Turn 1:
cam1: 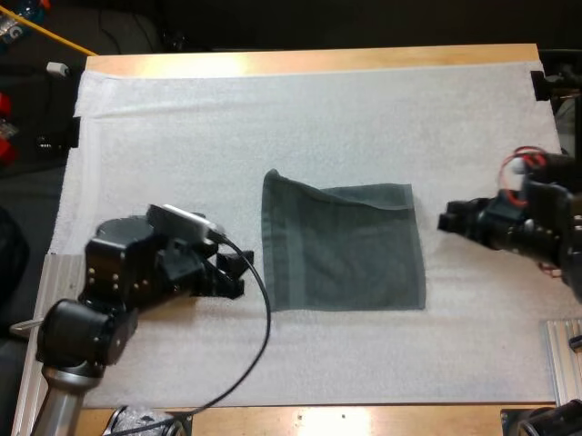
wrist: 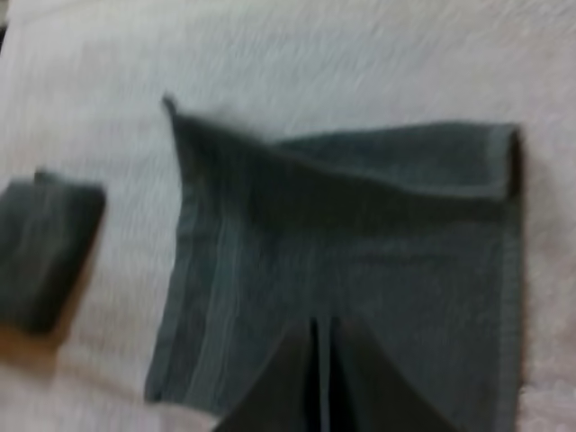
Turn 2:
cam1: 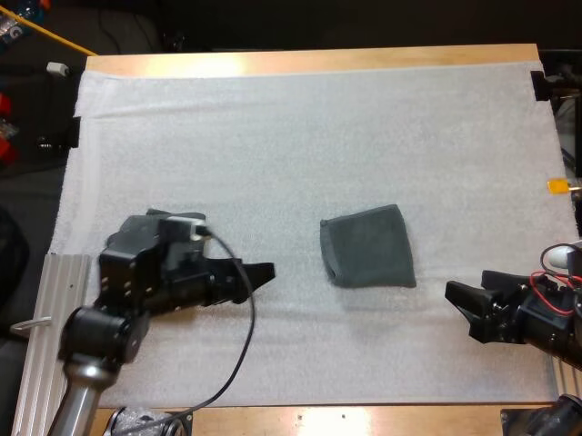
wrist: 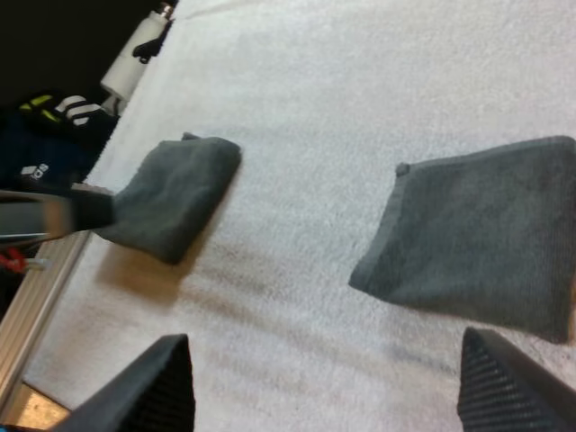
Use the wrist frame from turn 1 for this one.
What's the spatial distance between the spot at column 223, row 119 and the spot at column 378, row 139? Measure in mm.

145

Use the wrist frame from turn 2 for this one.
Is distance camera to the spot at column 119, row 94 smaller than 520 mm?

No

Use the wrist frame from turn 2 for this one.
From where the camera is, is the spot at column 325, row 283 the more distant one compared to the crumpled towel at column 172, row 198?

No

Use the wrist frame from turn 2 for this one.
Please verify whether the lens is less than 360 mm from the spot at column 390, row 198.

No

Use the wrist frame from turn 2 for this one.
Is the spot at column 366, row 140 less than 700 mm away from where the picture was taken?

Yes

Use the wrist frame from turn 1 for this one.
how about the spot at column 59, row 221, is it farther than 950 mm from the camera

No

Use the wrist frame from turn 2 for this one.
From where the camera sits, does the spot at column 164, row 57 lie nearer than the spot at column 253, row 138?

No

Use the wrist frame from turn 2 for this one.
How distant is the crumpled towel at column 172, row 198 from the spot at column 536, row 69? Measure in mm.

358

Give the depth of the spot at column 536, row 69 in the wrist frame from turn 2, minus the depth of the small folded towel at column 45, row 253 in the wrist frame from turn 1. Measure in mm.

-75

